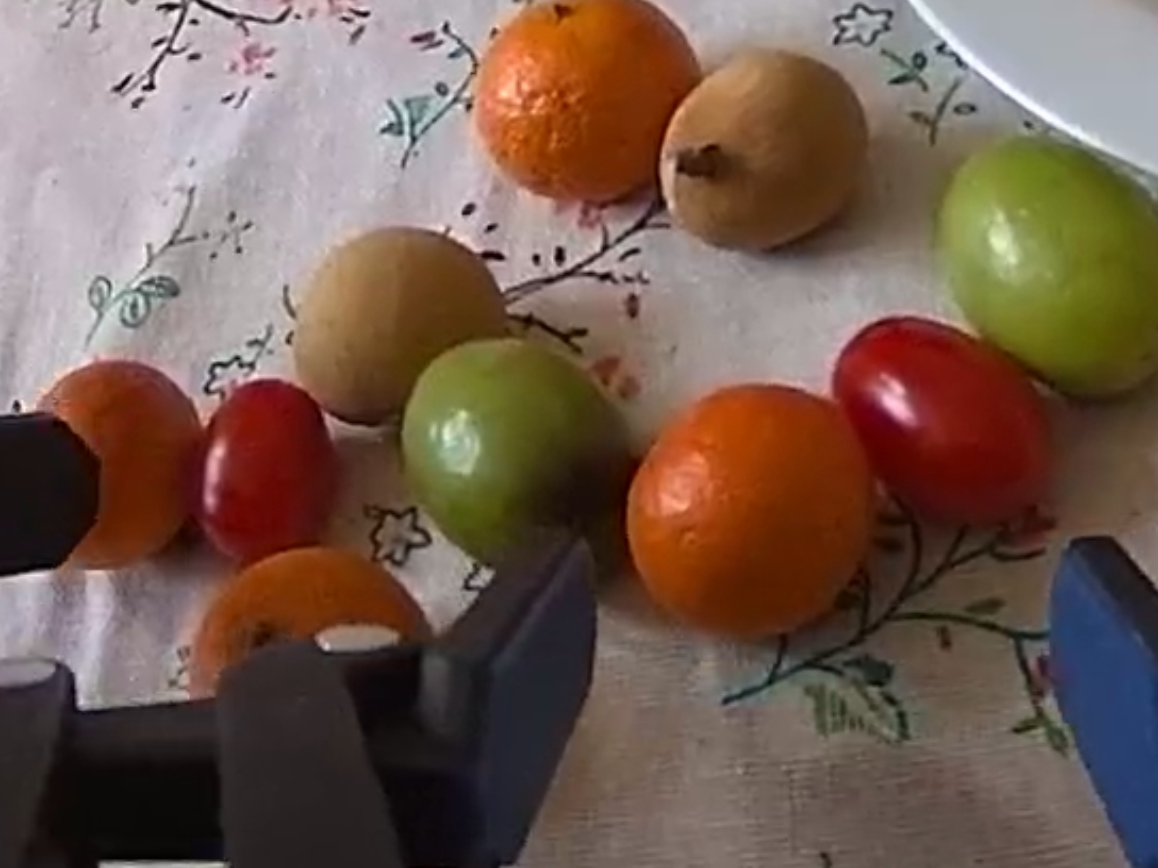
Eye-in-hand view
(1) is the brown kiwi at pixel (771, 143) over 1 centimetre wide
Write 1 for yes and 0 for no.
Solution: 1
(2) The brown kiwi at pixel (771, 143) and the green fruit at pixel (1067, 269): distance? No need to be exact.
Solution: 5 centimetres.
